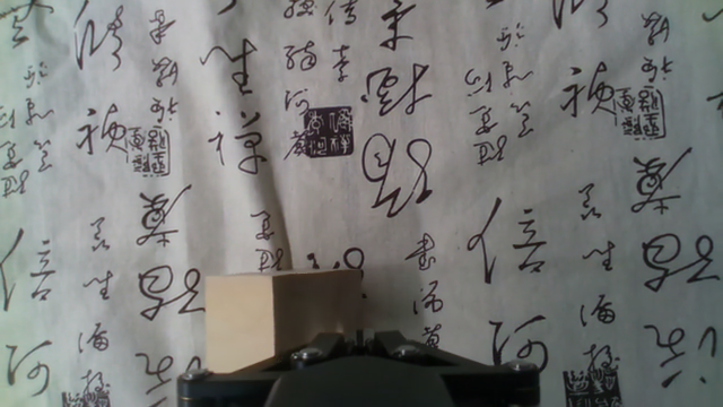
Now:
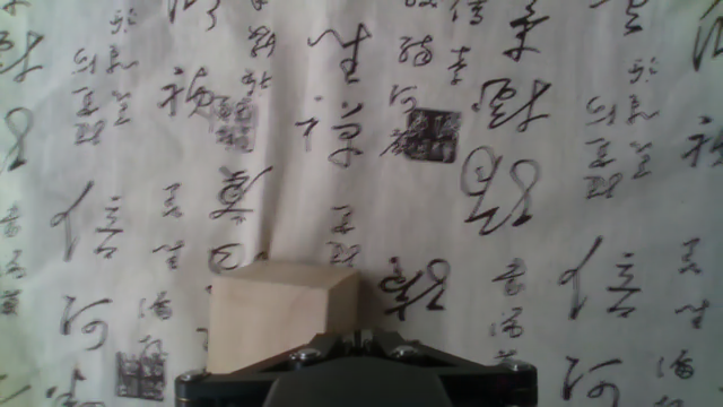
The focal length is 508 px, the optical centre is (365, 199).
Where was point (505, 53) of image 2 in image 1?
[382, 45]
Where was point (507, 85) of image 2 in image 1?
[389, 73]
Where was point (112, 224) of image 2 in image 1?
[45, 267]
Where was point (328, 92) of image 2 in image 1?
[225, 105]
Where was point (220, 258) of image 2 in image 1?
[150, 282]
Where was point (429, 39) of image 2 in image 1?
[311, 43]
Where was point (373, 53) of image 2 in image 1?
[261, 65]
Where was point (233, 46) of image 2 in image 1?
[139, 80]
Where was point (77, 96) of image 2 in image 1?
[2, 151]
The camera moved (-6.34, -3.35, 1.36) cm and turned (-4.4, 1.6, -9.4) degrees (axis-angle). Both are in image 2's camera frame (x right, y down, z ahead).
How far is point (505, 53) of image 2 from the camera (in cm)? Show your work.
Match in image 1: (382, 45)
Lens distortion: small
Without the rotation = (382, 45) rotated by (4.4, -1.6, 9.4) degrees = (397, 6)
Parallax in x = 397 - 505 = -108 px
Pixels from centre = 397 - 365 = 32 px
Depth = (focal length * move right - pixels from centre * move ahead) / parallax = (508 * (-6.34) - 32 * 1.36) / (-108) = (-3220.72 - 43.52) / (-108) = -3264.24 / (-108) = 30.2 cm
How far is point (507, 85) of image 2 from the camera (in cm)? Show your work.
Match in image 1: (389, 73)
Lens distortion: small
Without the rotation = (389, 73) rotated by (4.4, -1.6, 9.4) degrees = (399, 36)
Parallax in x = 399 - 507 = -108 px
Pixels from centre = 399 - 365 = 34 px
Depth = (focal length * move right - pixels from centre * move ahead) / parallax = (508 * (-6.34) - 34 * 1.36) / (-108) = (-3220.72 - 46.24) / (-108) = -3266.96 / (-108) = 30.2 cm
